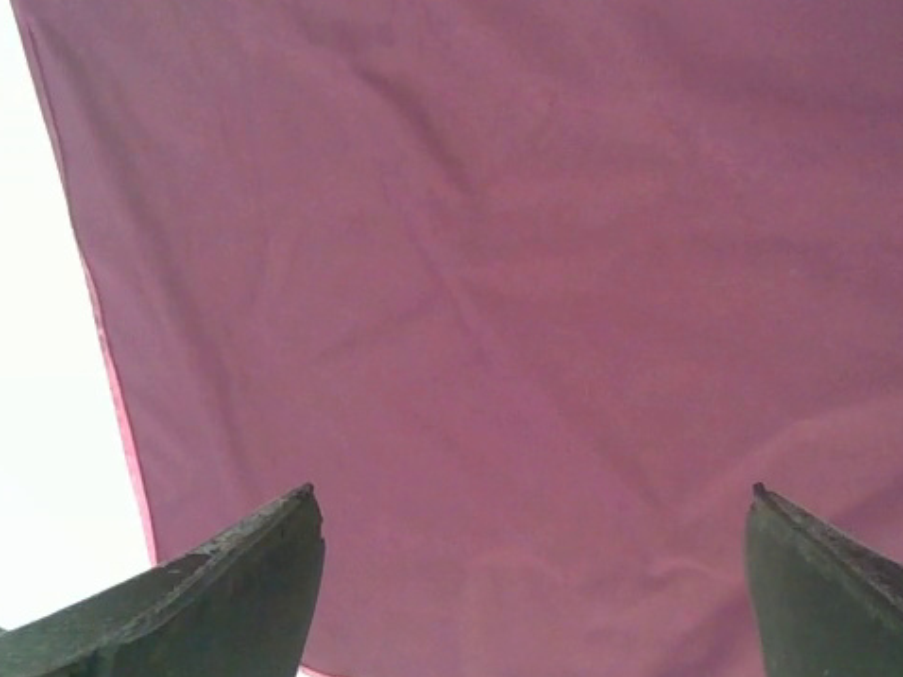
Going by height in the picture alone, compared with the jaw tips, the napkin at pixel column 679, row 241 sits higher.
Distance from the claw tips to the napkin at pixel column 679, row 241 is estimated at 133 millimeters.
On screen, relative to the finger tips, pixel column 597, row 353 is higher.
